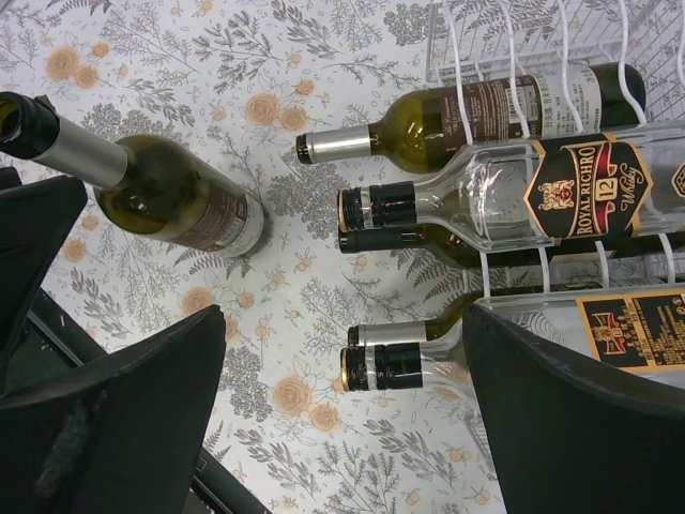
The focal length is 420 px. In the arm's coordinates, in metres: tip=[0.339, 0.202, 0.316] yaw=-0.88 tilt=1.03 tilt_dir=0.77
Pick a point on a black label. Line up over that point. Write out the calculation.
Black label: pixel (589, 190)
Spot straight below the gripper: (380, 321)
Offset right in the image: about 0.130 m
Offset up in the image: about 0.072 m
Image right, in the arm's axes = (cos(yaw), sin(yaw)) = (cos(-0.88), sin(-0.88)) = (0.637, -0.771)
Image up, in the arm's axes = (-sin(yaw), cos(yaw)) = (0.771, 0.637)
Move = offset right * image right + offset up * image up = 0.130 * (0.637, -0.771) + 0.072 * (0.771, 0.637) = (0.138, -0.054) m
Target = tip + move = (0.339, 0.202) + (0.138, -0.054) = (0.477, 0.148) m
Distance to move = sqrt(0.138^2 + (-0.054)^2) = 0.148 m
Lined up before the move (within 0.02 m)? 0.148 >= 0.02, so no
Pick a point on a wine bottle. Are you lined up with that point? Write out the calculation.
Wine bottle: pixel (515, 195)
Spot straight below the gripper: (380, 321)
Offset right in the image: about 0.088 m
Offset up in the image: about 0.071 m
Image right, in the arm's axes = (cos(yaw), sin(yaw)) = (cos(-0.88), sin(-0.88)) = (0.637, -0.771)
Image up, in the arm's axes = (-sin(yaw), cos(yaw)) = (0.771, 0.637)
Move = offset right * image right + offset up * image up = 0.088 * (0.637, -0.771) + 0.071 * (0.771, 0.637) = (0.111, -0.023) m
Target = tip + move = (0.339, 0.202) + (0.111, -0.023) = (0.450, 0.179) m
Distance to move = sqrt(0.111^2 + (-0.023)^2) = 0.113 m
Lined up (within 0.02 m)? 0.113 >= 0.02, so no
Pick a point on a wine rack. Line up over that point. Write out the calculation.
Wine rack: pixel (482, 40)
Spot straight below the gripper: (380, 321)
Offset right in the image: about 0.116 m
Offset up in the image: about 0.307 m
Image right, in the arm's axes = (cos(yaw), sin(yaw)) = (cos(-0.88), sin(-0.88)) = (0.637, -0.771)
Image up, in the arm's axes = (-sin(yaw), cos(yaw)) = (0.771, 0.637)
Move = offset right * image right + offset up * image up = 0.116 * (0.637, -0.771) + 0.307 * (0.771, 0.637) = (0.311, 0.106) m
Target = tip + move = (0.339, 0.202) + (0.311, 0.106) = (0.650, 0.308) m
Distance to move = sqrt(0.311^2 + 0.106^2) = 0.329 m
Lined up before the move (within 0.02 m)? 0.329 >= 0.02, so no
